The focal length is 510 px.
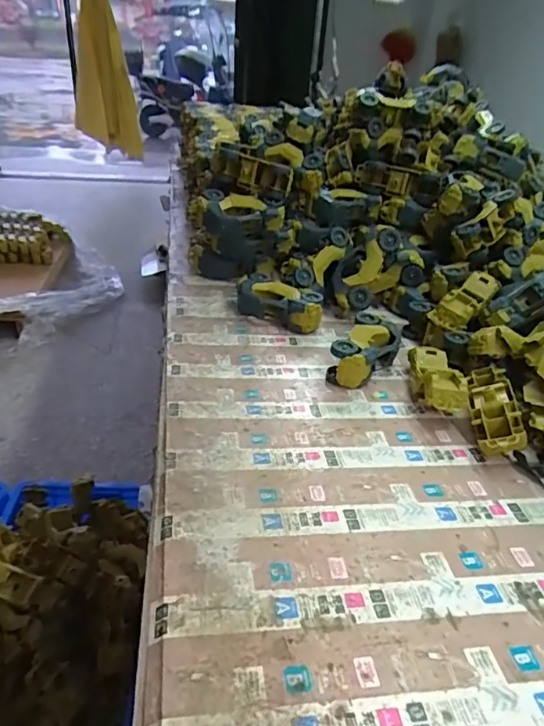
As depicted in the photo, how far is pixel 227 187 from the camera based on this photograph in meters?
1.054

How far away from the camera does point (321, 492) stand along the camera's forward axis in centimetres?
56.5

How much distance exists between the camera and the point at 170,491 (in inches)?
21.42

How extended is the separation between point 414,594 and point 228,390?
36.4 centimetres

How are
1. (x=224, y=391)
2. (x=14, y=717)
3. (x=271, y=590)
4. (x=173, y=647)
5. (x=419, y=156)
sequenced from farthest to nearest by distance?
(x=419, y=156)
(x=14, y=717)
(x=224, y=391)
(x=271, y=590)
(x=173, y=647)

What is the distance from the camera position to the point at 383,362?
0.818 metres

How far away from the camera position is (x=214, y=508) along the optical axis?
531 millimetres

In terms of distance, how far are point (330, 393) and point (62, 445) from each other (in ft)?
4.100

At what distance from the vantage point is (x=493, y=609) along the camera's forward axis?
455 millimetres

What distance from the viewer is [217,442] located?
0.623 meters

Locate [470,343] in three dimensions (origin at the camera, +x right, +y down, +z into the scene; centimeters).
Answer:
(30.1, -2.9, 77.3)

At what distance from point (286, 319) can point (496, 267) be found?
0.407m

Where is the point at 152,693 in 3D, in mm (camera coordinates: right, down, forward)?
(-89, 244, 376)

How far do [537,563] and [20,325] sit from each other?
225.1cm

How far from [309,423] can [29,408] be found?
62.03 inches

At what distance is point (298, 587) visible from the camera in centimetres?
46.1

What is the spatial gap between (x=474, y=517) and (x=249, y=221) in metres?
0.673

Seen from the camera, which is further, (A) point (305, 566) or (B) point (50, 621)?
(B) point (50, 621)

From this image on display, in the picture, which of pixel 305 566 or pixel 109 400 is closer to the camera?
pixel 305 566

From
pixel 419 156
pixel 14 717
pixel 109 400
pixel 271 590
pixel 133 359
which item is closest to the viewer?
pixel 271 590

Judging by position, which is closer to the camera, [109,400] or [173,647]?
[173,647]

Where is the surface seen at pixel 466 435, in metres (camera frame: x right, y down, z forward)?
(0.258, 0.096, 0.675)

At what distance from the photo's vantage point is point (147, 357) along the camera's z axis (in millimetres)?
2119
